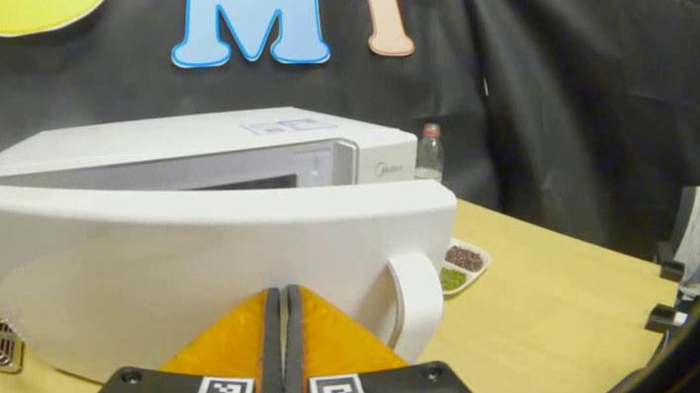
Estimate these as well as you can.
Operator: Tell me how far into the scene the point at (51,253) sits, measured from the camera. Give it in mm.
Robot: 104 millimetres
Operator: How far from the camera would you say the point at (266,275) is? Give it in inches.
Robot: 5.6 inches
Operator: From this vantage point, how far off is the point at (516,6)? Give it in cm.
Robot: 81.7 centimetres
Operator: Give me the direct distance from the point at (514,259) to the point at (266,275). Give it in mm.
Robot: 543 millimetres
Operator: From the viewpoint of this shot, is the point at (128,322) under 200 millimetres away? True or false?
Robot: true
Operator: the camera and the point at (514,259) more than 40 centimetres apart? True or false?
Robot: true
